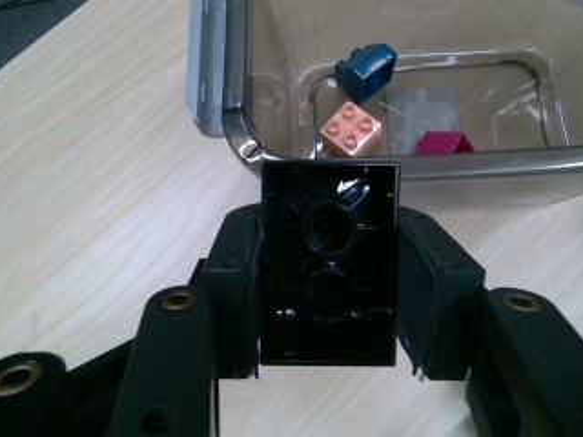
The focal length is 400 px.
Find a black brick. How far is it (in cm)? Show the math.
Pixel: (328, 264)
Opposite edges: (326, 365), (332, 164)
Size in the image = √((332 − 326)² + (365 − 164)²) = 201 px
Actual size ≈ 4.8 cm
Distance from the camera = focal length × actual size / size in the image = 400 × 4.8 / 201 = 9.6 cm
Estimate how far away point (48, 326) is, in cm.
29.3
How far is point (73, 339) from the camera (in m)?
0.288
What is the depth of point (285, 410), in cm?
26.0
